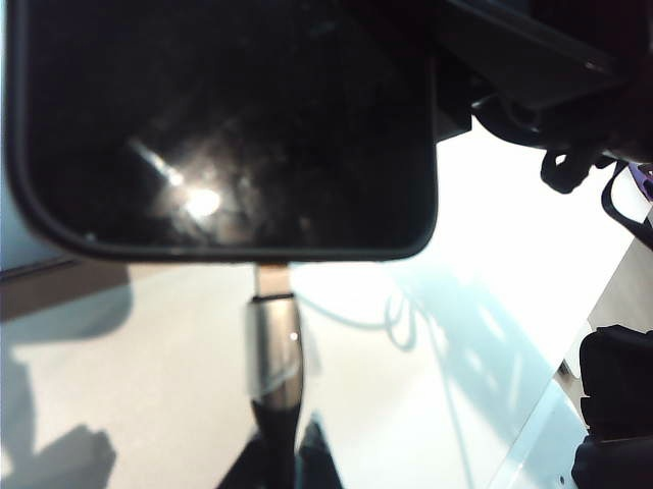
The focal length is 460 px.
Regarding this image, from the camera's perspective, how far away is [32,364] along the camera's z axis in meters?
0.144

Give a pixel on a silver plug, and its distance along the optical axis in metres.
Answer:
(273, 347), 0.081 metres

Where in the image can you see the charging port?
[270, 265]

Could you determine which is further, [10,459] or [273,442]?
[10,459]

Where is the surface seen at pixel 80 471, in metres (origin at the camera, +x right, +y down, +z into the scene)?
(-0.078, 0.069, 0.142)

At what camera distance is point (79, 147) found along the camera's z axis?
64mm

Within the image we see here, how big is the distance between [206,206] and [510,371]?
31.7cm

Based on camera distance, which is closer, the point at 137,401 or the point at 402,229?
the point at 402,229

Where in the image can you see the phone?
(225, 122)

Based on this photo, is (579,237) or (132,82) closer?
(132,82)

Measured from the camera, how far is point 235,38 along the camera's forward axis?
0.079m

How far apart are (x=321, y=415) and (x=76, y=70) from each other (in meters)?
0.181

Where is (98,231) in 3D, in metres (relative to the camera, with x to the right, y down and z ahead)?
(-0.033, -0.002, 0.065)

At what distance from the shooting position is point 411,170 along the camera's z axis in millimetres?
98

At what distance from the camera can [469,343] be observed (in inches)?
12.39

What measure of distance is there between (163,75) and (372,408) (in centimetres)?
20.0

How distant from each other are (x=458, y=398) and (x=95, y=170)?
26.6 cm

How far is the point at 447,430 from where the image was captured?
266 mm

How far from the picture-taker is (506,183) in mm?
465

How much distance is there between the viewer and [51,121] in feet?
0.204
